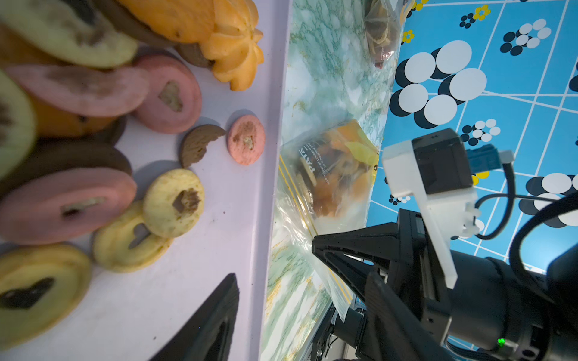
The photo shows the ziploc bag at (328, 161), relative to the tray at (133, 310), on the right.
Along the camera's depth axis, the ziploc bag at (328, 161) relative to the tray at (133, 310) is farther.
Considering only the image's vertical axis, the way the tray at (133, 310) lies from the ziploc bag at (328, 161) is down.
